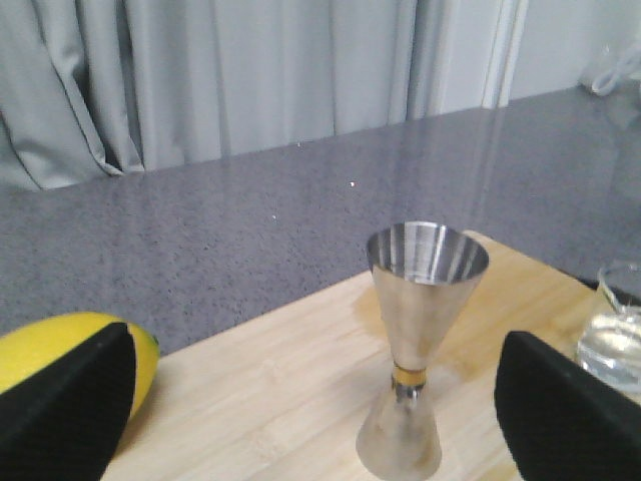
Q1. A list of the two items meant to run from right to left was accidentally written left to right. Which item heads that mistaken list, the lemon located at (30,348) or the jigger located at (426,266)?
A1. the lemon

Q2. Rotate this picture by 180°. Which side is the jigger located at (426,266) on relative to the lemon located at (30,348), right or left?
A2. left

